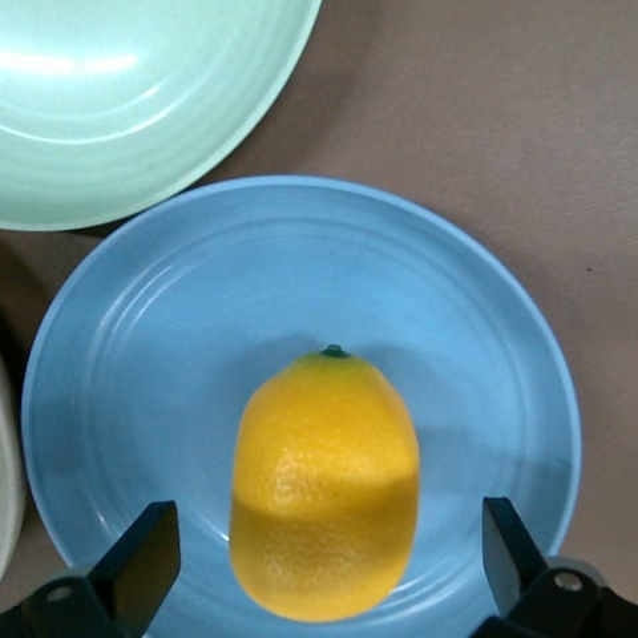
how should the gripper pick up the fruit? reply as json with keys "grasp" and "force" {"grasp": "close the jaws on its left and right sides, around the middle", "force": "gentle but firm"}
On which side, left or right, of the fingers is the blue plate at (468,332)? right
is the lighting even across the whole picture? no, there are shadows in places and bright glare on the green plate.
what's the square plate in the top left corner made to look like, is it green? it's a pale green plate, but its edge is curved, so it looks round rather than square.
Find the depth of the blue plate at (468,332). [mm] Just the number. 176
